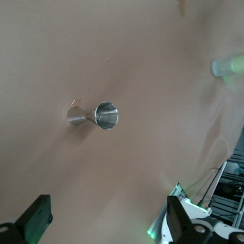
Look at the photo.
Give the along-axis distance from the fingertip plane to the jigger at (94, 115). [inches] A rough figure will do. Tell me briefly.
Roughly 8 in ahead of the tips.
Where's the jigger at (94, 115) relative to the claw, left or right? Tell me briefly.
Left, no doubt.
